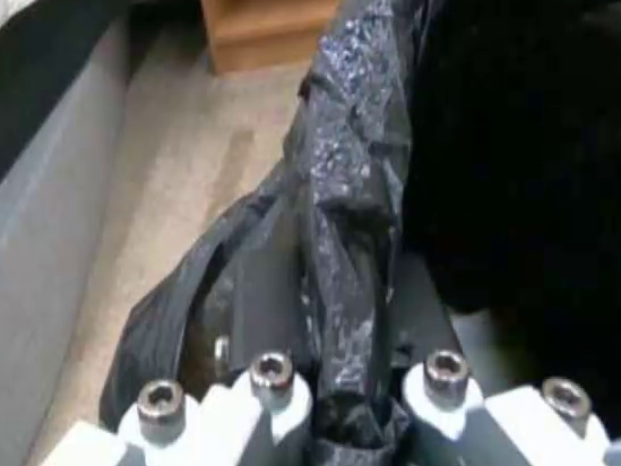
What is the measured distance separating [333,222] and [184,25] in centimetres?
140.6

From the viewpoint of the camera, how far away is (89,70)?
2.712 feet

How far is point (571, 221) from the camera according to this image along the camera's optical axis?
0.20m

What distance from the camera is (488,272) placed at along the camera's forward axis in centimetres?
21.6

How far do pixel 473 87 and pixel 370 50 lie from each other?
7.0cm

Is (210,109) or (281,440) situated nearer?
(281,440)

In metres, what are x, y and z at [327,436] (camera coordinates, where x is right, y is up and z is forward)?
(0.003, -0.025, 0.092)

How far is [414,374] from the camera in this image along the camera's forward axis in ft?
0.32

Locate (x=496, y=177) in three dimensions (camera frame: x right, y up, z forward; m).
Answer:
(0.064, 0.015, 0.197)

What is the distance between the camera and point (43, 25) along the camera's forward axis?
695mm

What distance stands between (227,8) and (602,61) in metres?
1.16

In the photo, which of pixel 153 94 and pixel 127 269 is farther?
pixel 153 94

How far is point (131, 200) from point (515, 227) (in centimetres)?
81.5

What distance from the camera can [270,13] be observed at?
1.19 meters

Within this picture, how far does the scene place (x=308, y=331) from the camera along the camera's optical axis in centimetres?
10.2

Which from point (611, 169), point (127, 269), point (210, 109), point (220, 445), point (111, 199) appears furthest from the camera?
point (210, 109)

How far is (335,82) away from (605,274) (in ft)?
0.47

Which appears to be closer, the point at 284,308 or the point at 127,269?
the point at 284,308

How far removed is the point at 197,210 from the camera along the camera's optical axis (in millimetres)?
881

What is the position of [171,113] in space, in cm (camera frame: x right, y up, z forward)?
(-28.7, 18.3, 110.9)

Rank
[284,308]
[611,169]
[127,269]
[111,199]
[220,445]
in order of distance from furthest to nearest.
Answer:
[111,199] → [127,269] → [611,169] → [284,308] → [220,445]

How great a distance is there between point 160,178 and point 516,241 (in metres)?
0.82

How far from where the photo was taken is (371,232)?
0.335ft
